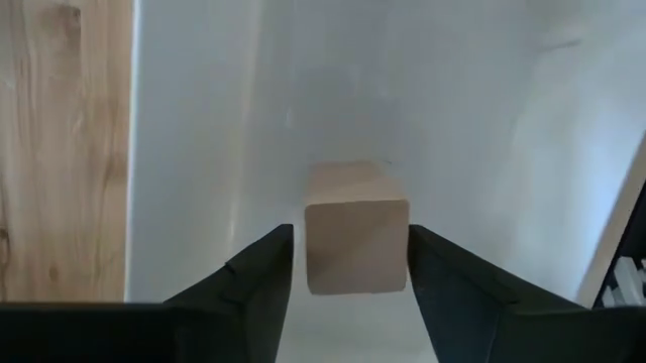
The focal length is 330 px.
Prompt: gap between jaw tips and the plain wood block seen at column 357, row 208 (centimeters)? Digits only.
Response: 1.9

